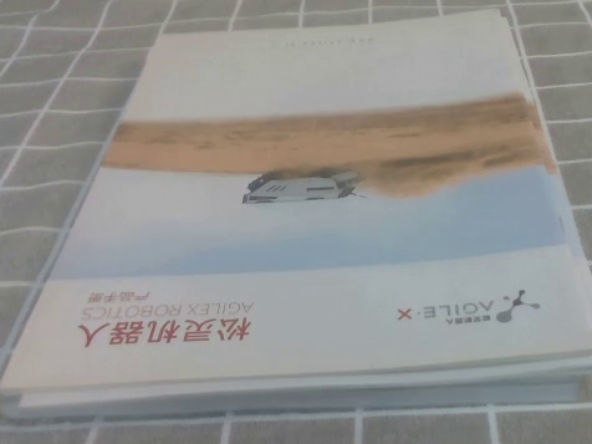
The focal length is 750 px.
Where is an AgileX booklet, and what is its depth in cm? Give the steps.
Position in the image: (327, 210)
Edge pixels: (71, 232), (565, 200)
Size in the image = √((565 - 71)² + (232 - 200)²) = 495 px
True size ≈ 21.6 cm
Distance from the camera = focal length · true size / size in the image = 750 · 21.6 / 495 = 32.7 cm
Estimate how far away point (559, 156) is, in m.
0.382
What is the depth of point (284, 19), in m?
0.519
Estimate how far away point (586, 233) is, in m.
0.338
